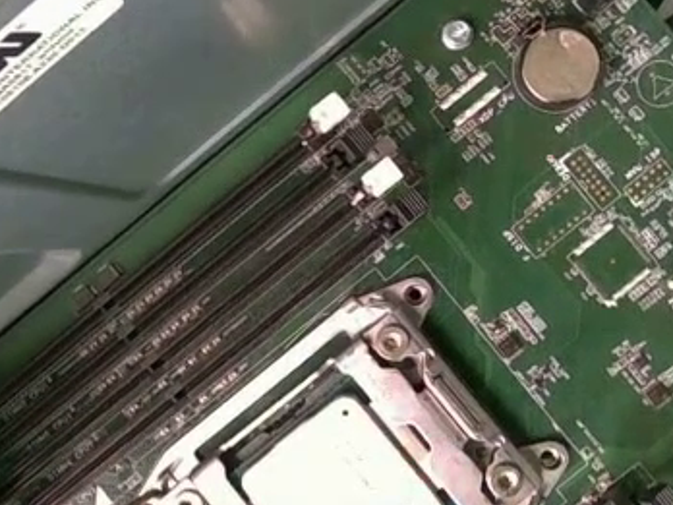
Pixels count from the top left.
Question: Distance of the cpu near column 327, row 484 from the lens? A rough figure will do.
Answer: 20 centimeters

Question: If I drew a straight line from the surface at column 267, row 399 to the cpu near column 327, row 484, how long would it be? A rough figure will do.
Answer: 3 centimeters

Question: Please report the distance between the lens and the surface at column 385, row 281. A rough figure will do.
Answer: 20 centimeters

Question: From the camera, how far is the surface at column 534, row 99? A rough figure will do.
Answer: 20 centimeters

